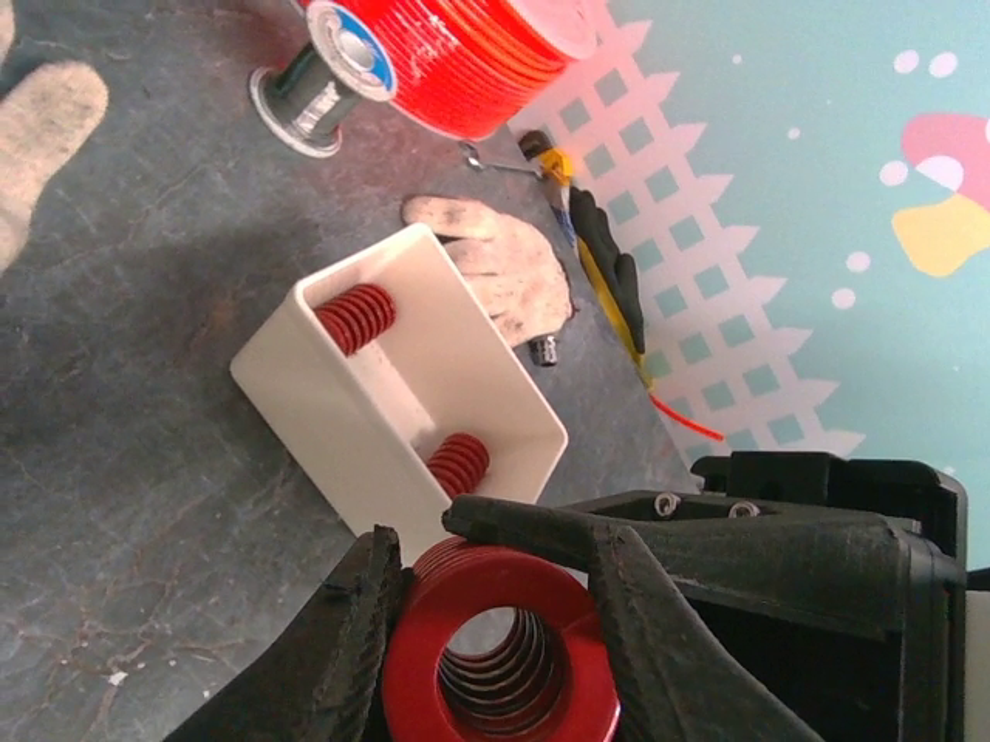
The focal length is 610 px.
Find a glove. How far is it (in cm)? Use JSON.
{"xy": [506, 262], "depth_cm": 46.2}
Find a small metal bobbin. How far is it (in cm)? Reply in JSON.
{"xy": [303, 101], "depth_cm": 35.6}
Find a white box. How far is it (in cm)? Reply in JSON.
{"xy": [362, 418], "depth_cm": 24.9}
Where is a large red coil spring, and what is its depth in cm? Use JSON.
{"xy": [542, 687], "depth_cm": 8.9}
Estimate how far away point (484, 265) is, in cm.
43.9
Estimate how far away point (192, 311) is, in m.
0.28
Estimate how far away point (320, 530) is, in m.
0.28
